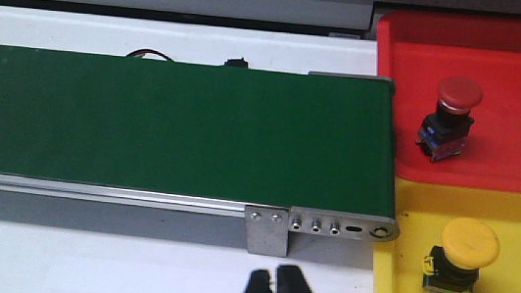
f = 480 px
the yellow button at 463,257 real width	0.037 metres
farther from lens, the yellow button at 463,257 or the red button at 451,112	The red button
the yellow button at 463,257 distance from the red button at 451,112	0.148 metres
